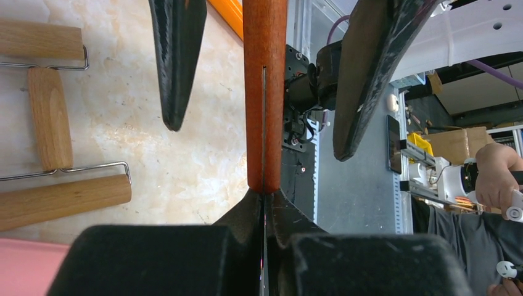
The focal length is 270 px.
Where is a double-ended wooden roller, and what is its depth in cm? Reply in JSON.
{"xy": [31, 206], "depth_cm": 21.1}
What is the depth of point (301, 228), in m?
0.034
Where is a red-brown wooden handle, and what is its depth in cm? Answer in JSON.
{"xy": [264, 12], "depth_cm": 8.8}
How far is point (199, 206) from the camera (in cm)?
34.1
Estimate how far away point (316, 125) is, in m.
0.534
